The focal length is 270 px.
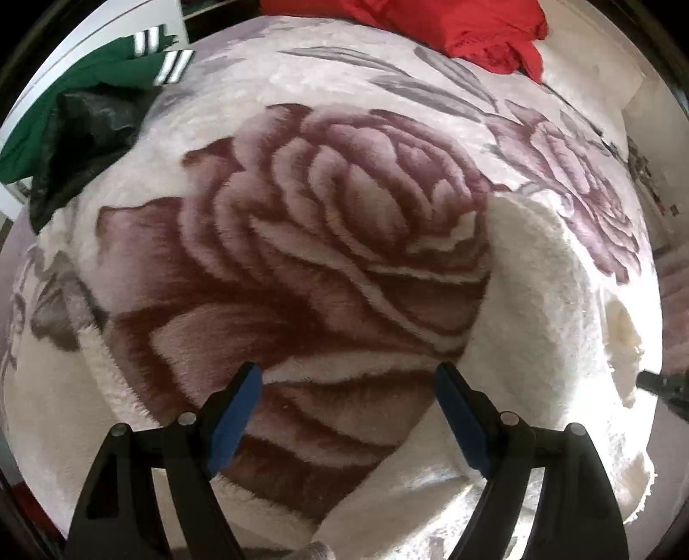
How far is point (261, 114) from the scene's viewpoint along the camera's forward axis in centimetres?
25.8

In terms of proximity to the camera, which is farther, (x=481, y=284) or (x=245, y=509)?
(x=481, y=284)

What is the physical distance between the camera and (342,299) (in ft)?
0.687

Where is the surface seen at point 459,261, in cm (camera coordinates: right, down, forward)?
(10.7, -3.3, 23.8)

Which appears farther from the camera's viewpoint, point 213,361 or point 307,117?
point 307,117

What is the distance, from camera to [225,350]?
0.607 ft

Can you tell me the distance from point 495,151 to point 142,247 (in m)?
0.461

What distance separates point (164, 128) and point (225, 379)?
329mm

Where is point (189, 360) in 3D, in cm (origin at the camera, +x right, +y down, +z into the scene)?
(-12.3, 5.1, 17.7)

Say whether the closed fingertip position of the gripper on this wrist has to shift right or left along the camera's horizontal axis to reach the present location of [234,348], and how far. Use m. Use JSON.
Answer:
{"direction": "left", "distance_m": 0.085}

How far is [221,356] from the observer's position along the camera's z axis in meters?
0.183

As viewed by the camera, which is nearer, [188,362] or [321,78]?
[188,362]

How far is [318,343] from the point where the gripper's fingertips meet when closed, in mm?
70

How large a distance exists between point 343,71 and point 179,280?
38.8 centimetres

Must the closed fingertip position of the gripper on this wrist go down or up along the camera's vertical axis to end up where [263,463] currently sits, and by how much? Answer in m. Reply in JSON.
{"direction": "down", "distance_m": 0.091}

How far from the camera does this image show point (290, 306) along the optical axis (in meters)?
0.201

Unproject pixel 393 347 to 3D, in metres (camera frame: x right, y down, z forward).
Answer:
(0.036, 0.041, 0.205)

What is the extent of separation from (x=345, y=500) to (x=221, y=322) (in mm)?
166

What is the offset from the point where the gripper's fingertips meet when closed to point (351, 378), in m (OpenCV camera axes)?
(0.003, 0.027, 0.062)

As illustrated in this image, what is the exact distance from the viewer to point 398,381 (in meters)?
0.197

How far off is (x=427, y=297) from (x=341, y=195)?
0.121 meters

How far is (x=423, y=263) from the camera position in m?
0.231

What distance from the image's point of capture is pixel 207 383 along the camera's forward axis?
17.5 cm

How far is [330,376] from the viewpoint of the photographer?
0.191 m

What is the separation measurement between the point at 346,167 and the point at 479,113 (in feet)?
1.007
